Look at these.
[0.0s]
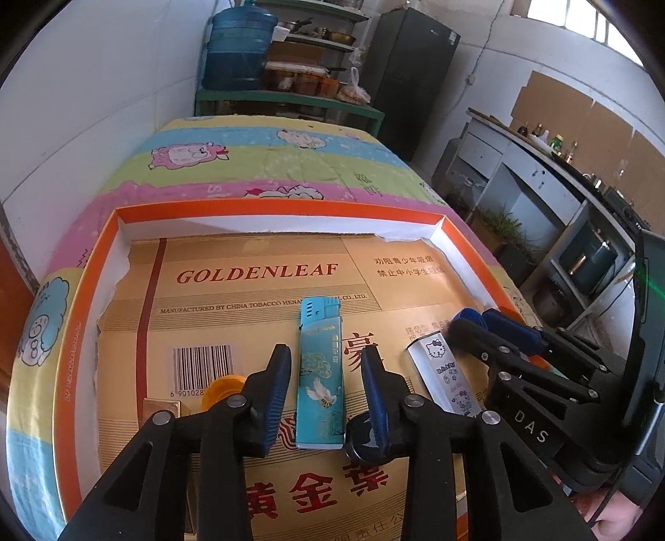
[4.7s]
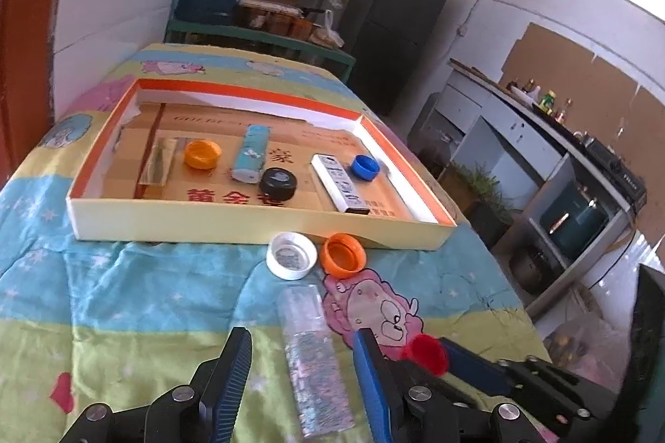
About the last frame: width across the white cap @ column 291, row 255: 0.031 meters.
